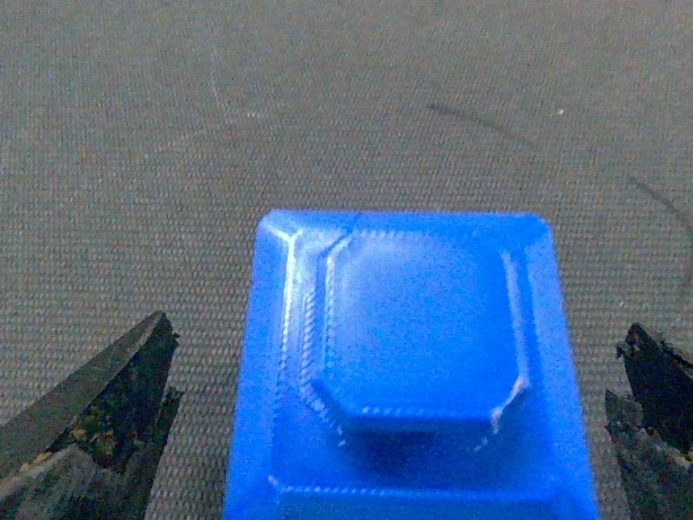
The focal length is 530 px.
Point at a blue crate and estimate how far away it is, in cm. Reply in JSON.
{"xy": [408, 385], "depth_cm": 6.2}
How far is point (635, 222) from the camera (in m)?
0.16
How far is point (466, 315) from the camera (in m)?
0.07
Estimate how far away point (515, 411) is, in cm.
6.3
